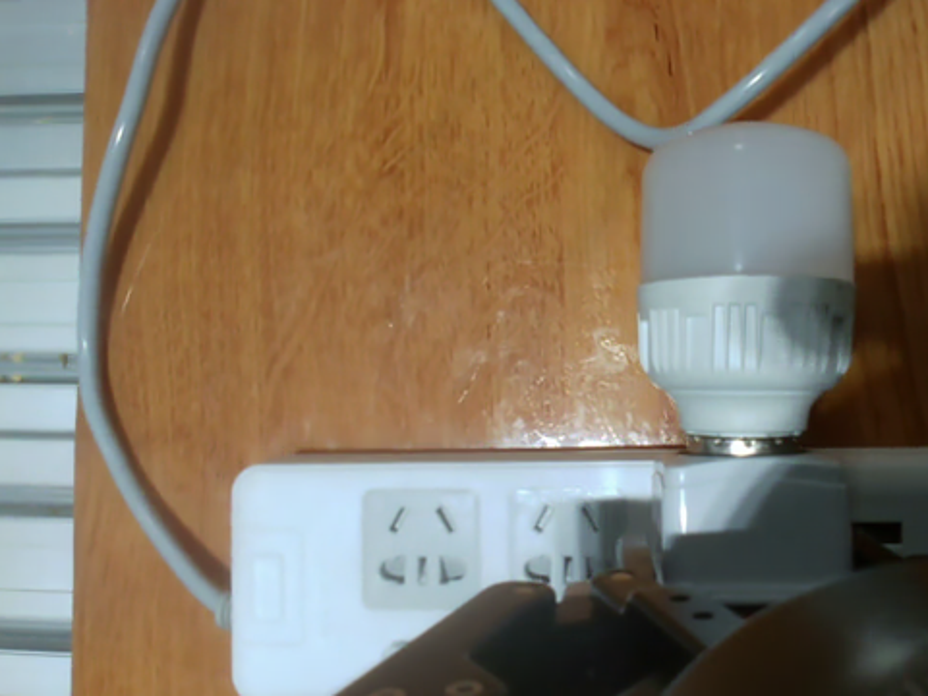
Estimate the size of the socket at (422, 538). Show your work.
True span ≈ 3.3 cm
Edges: (422, 490), (422, 608)
Span in the image = 608 − 490 = 118 px
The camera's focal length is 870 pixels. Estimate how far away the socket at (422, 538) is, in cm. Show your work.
Depth = focal length × true span ÷ span in the image = 870 × 3.3 ÷ 118 = 24.3 cm
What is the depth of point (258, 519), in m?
0.254
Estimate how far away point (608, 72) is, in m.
0.282
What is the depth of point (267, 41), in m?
0.294
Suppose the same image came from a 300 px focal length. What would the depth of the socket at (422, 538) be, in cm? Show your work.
Depth = focal length × true span ÷ span in the image = 300 × 3.3 ÷ 118 = 8.4 cm
